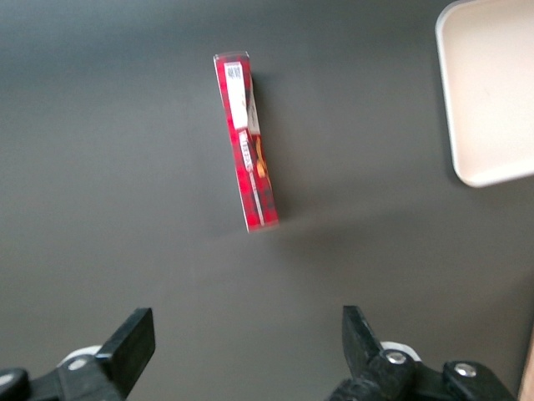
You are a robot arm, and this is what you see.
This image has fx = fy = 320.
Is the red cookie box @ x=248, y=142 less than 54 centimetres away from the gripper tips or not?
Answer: yes
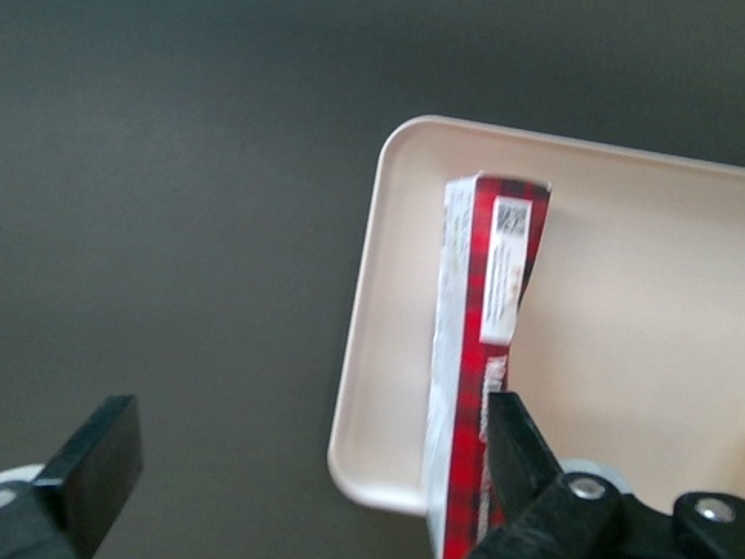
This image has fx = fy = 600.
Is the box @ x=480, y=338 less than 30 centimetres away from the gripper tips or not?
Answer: yes
